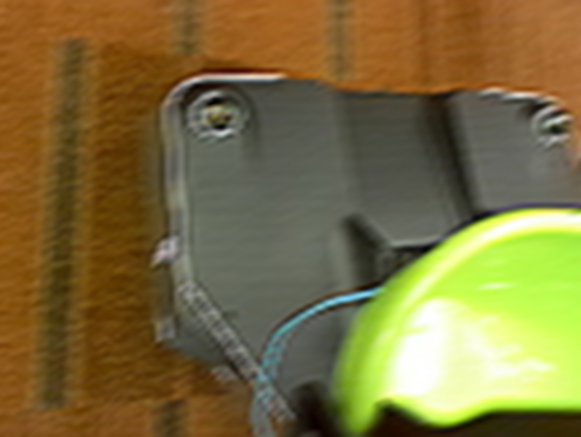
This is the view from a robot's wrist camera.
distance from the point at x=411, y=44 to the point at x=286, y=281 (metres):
0.743
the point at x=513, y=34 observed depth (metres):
1.122
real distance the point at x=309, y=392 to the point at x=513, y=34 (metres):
1.234
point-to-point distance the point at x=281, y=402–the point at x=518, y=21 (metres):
1.151
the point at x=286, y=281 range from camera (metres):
0.496
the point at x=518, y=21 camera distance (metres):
1.132
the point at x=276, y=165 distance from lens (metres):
0.530
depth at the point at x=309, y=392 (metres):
0.158
